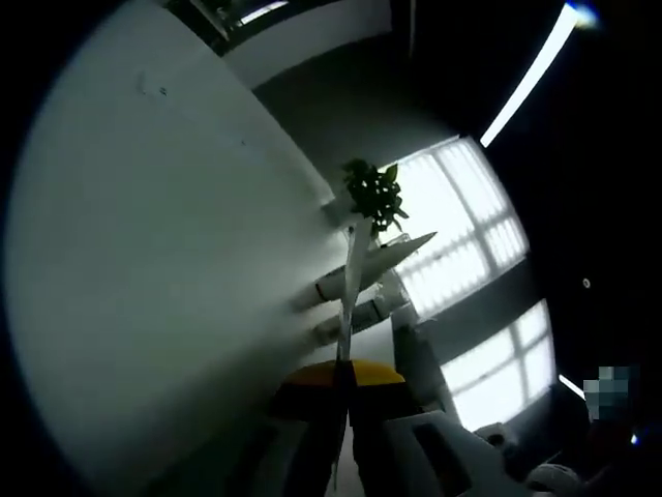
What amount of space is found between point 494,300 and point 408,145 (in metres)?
2.051

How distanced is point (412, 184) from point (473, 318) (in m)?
1.676

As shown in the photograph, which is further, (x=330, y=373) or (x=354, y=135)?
(x=354, y=135)

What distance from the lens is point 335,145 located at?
2226 mm

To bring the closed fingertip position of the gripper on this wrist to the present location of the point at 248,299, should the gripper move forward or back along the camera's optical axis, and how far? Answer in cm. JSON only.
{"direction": "forward", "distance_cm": 4.9}

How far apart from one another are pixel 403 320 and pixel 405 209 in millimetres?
1204

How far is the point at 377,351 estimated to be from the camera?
501 millimetres

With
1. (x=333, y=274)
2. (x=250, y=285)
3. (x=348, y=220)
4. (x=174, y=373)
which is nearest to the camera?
(x=174, y=373)

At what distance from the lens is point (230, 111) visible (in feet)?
1.072

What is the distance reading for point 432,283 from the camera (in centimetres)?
225.2

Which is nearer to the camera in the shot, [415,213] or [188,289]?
[188,289]

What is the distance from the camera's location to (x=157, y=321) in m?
0.083

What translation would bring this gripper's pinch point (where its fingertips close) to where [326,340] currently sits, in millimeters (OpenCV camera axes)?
(-15, 45, 128)

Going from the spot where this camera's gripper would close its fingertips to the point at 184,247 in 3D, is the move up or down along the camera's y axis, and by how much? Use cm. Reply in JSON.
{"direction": "up", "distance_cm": 6.0}

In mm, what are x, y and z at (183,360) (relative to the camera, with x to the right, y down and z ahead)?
(-86, 54, 87)

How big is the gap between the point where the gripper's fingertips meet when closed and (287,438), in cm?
7.9

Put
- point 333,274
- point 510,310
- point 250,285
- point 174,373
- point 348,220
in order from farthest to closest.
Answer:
point 510,310 → point 348,220 → point 333,274 → point 250,285 → point 174,373

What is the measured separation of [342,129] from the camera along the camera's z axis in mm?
2206

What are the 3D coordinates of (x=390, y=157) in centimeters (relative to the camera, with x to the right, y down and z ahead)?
(53.5, -111.9, 215.4)

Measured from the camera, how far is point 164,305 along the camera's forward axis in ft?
0.304

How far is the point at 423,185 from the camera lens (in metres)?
2.226

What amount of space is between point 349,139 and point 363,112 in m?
0.437

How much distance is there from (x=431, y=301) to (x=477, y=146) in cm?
202.1

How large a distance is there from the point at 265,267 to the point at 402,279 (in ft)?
7.271

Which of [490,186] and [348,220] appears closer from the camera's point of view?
[348,220]

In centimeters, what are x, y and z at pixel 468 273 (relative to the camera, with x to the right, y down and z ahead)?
(143.1, 14.4, 217.9)

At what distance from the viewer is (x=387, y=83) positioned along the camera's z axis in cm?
211.4
